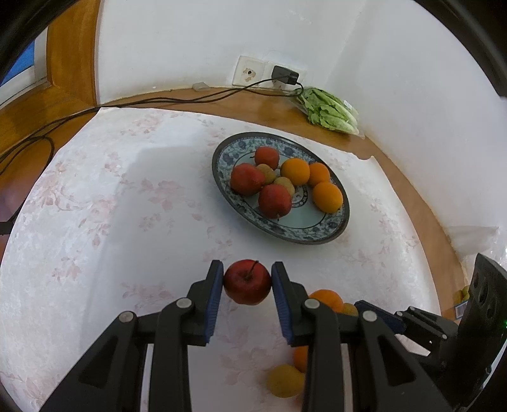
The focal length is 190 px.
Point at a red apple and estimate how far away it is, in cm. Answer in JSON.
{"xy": [246, 285], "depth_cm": 10.9}
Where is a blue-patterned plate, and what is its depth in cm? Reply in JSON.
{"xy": [304, 238], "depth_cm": 18.1}
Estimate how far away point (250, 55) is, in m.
0.370
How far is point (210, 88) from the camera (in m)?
0.382
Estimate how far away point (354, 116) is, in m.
0.445
